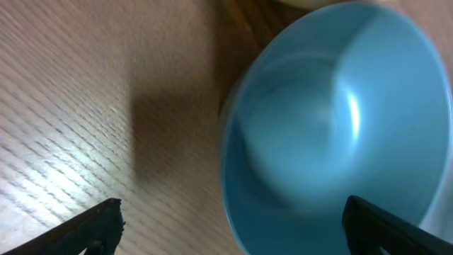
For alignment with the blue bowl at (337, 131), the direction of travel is right.
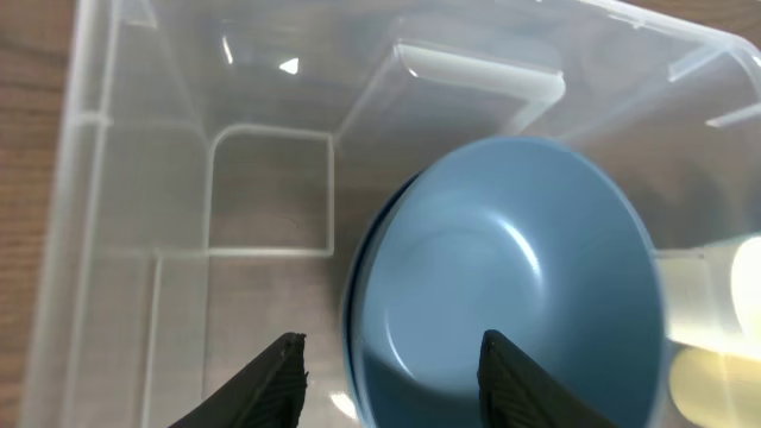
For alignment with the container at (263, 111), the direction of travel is left.
